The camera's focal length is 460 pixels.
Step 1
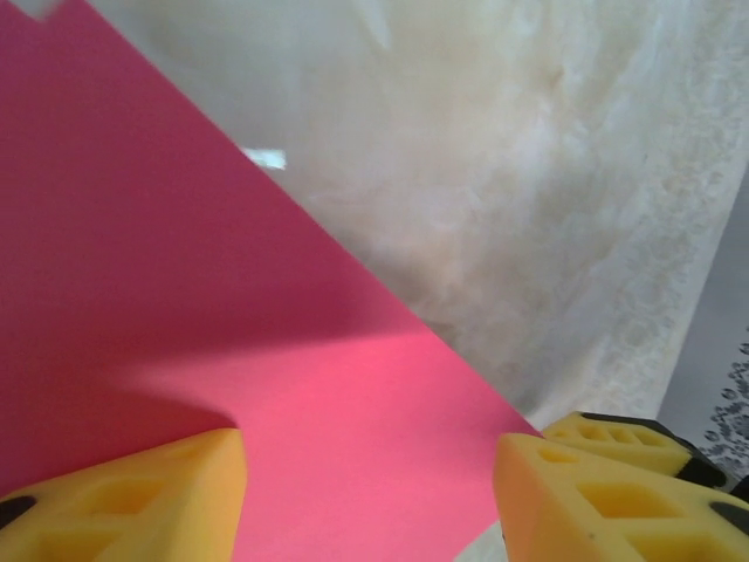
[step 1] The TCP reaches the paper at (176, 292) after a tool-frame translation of 0.030 m left, 0.040 m up and 0.007 m back.
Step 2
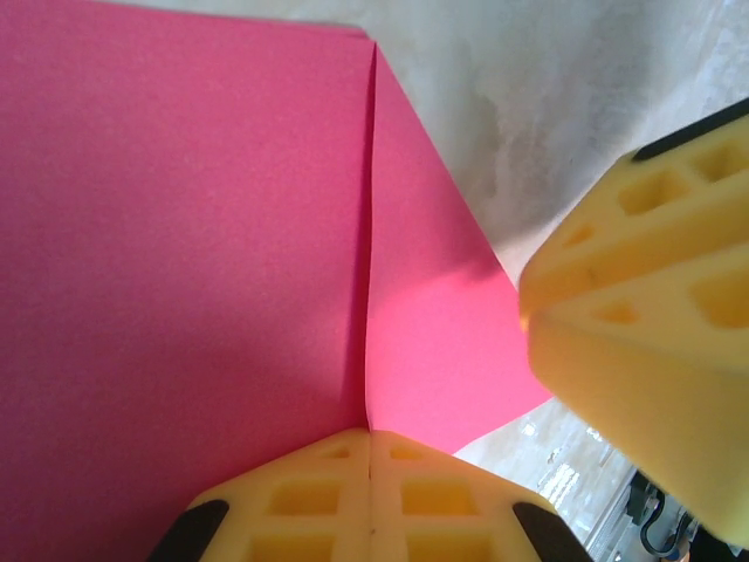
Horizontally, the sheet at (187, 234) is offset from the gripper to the left.
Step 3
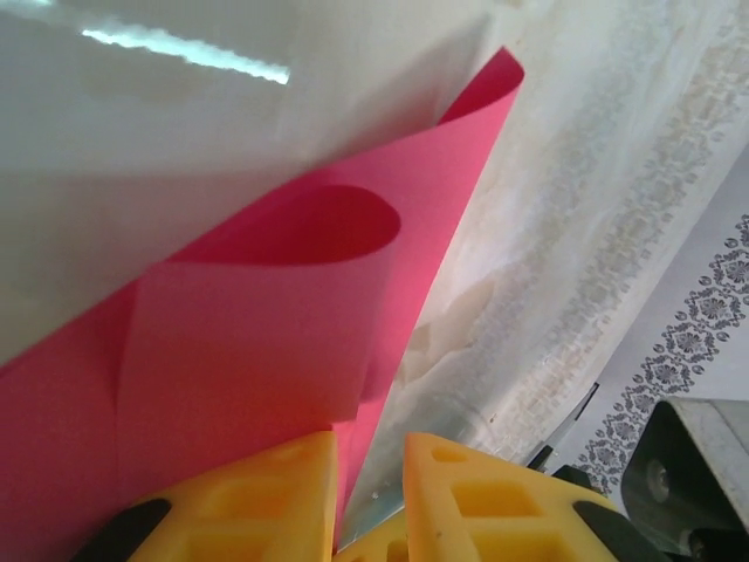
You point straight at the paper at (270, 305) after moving 0.013 m left and 0.043 m up.
